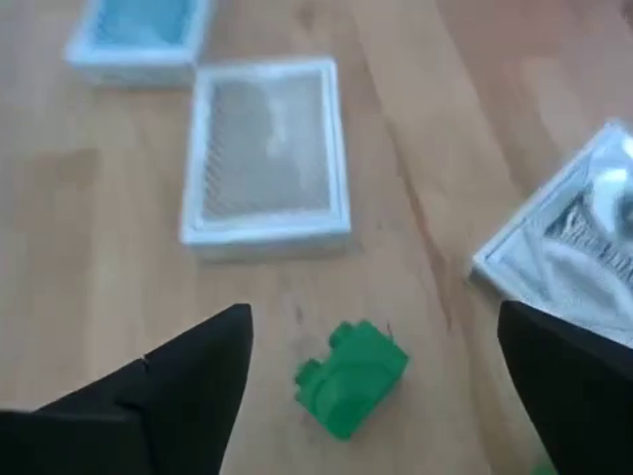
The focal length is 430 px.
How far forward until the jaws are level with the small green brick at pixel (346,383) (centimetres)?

0.9 cm

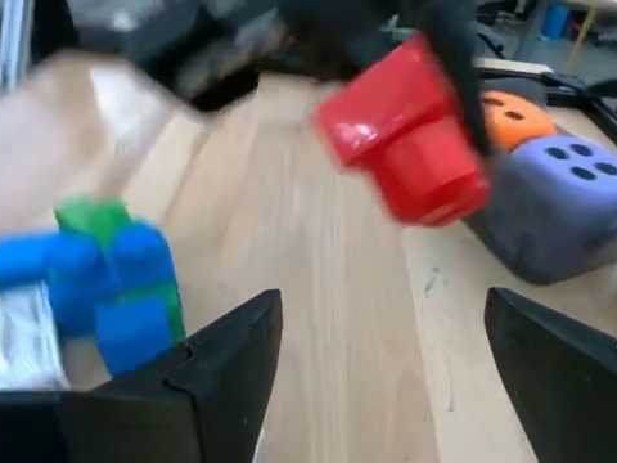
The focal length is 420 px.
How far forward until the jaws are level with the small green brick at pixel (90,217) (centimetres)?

16.0 cm

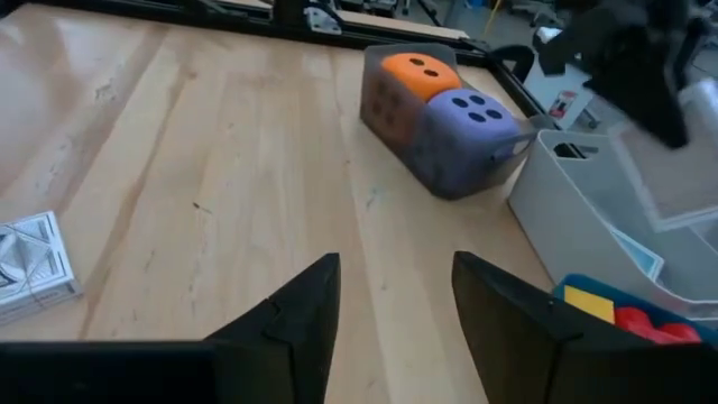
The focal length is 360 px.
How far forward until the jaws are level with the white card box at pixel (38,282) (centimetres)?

9.3 cm

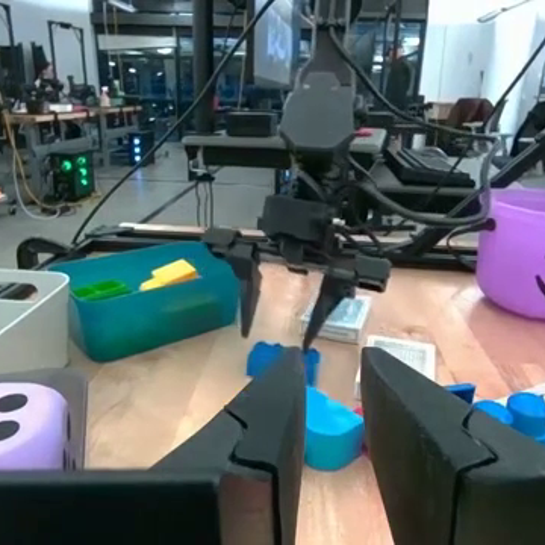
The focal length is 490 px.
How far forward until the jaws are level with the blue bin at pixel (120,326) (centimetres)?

31.3 cm

